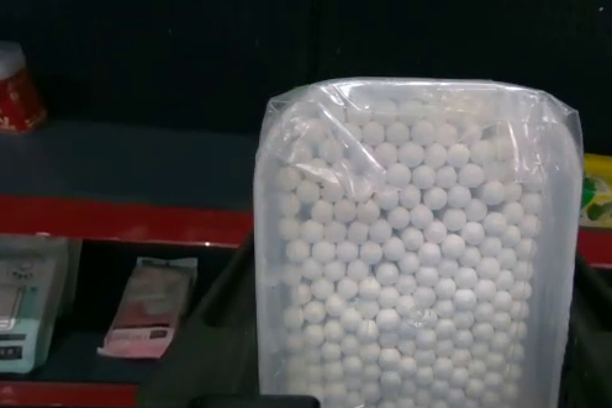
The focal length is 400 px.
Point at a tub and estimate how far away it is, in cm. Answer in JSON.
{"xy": [4, 84], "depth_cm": 42.9}
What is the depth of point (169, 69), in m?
0.56
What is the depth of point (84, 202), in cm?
39.6
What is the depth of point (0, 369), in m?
0.65
